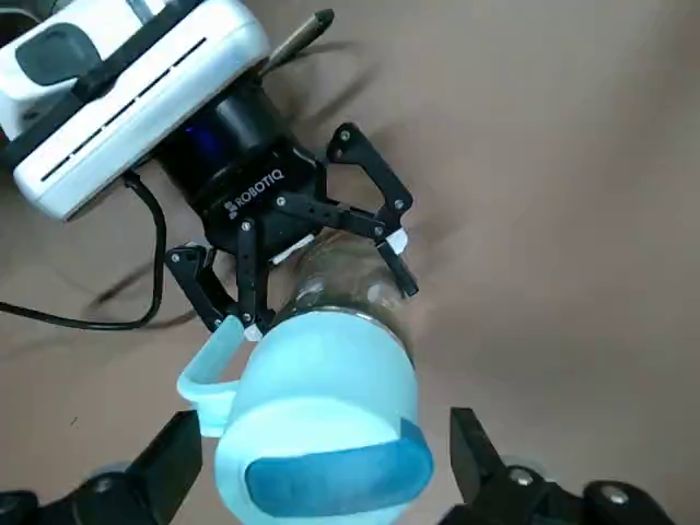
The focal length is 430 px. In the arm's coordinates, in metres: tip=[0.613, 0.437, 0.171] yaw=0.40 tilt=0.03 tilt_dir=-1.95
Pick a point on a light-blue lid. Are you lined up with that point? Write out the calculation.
Light-blue lid: pixel (317, 438)
Where the gripper would land: (328, 412)
Offset right in the picture ≈ 0.000 m
Offset up in the picture ≈ 0.011 m (measured in the arm's xy plane; from this camera angle, the point appears below the landing spot)
Picture right, in the arm's axes = (cos(yaw), sin(yaw)) = (cos(0.40), sin(0.40)) = (0.921, 0.389)
Picture up, in the arm's axes = (-sin(yaw), cos(yaw)) = (-0.389, 0.921)
Move = offset right * picture right + offset up * picture up = 0.000 * (0.921, 0.389) + 0.011 * (-0.389, 0.921) = (-0.004, 0.010) m
Goal = tip + move = (0.613, 0.437) + (-0.004, 0.010) = (0.609, 0.447) m
Length of the move = sqrt((-0.004)^2 + 0.010^2) = 0.011 m
Lined up (within 0.02 m)? 0.011 < 0.02, so yes
